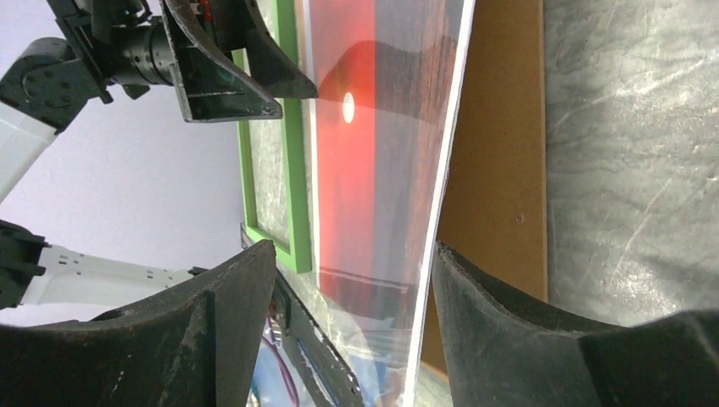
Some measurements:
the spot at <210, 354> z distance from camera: 8.7 cm
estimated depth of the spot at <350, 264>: 35.3 cm
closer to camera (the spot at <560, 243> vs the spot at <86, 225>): the spot at <560, 243>
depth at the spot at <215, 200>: 85.8 cm
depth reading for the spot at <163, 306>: 7.9 cm
